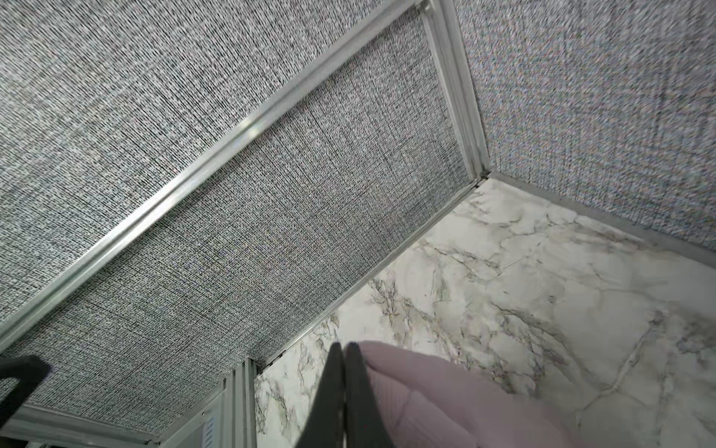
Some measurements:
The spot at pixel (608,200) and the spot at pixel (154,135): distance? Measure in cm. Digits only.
72.6

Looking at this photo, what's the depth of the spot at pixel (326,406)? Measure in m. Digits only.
0.064

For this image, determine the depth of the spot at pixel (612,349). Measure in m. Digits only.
0.308

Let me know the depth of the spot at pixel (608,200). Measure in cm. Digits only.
40.9

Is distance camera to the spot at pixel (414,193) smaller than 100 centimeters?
yes

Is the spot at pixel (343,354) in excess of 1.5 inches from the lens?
yes

